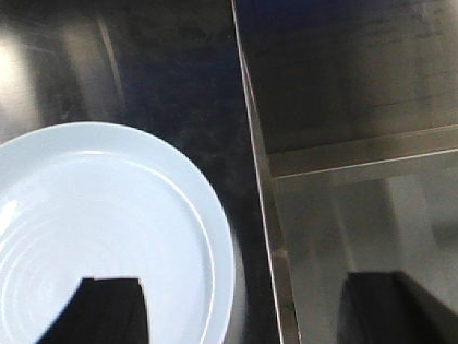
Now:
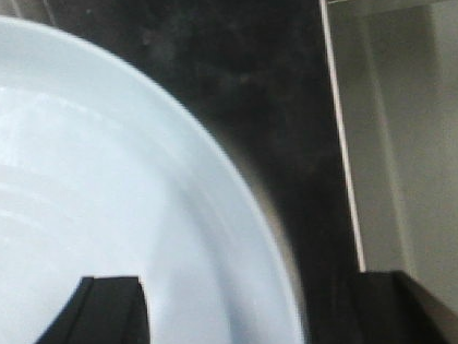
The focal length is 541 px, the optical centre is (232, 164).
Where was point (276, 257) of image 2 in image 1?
[223, 216]
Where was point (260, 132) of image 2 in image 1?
[220, 178]
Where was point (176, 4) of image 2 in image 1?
[184, 125]
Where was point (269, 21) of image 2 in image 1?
[227, 132]
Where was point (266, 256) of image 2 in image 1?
[219, 217]
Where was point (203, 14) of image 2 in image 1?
[197, 129]
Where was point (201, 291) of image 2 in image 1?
[189, 247]
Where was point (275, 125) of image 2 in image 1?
[228, 174]
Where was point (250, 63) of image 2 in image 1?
[217, 149]
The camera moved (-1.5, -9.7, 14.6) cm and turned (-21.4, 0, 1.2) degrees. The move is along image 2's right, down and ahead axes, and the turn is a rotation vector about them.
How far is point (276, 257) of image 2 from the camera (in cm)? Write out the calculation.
Match in image 1: (223, 216)
Lens distortion: small
Without the rotation = (223, 216) rotated by (21.4, 0, -1.2) degrees = (222, 10)
Shift in y = 10 − 257 = -247 px
Pixels from centre = 10 − 164 = -154 px
Depth = (focal length × move down − pixels from centre × move ahead) / shift = (541 × (-9.7) − (-154) × 14.6) / (-247) = (-5247.7 − (-2248.4)) / (-247) = -2999.3 / (-247) = 12.1 cm
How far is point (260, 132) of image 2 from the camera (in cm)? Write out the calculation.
Match in image 1: (220, 178)
Lens distortion: small
Without the rotation = (220, 178) rotated by (21.4, 0, -1.2) degrees = (217, -32)
Shift in y = -32 − 132 = -164 px
Pixels from centre = -32 − 164 = -196 px
Depth = (focal length × move down − pixels from centre × move ahead) / shift = (541 × (-9.7) − (-196) × 14.6) / (-164) = (-5247.7 − (-2861.6)) / (-164) = -2386.1 / (-164) = 14.5 cm
